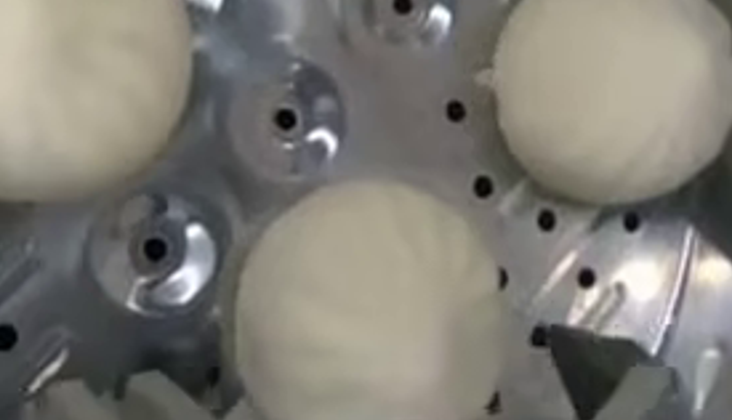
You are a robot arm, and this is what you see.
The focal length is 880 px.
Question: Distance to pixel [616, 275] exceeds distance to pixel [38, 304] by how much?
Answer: 4.9 centimetres

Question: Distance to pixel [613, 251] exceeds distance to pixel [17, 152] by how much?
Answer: 8.7 centimetres

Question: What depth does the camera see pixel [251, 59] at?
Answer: 24.4 centimetres

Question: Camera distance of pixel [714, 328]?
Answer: 26.7 centimetres

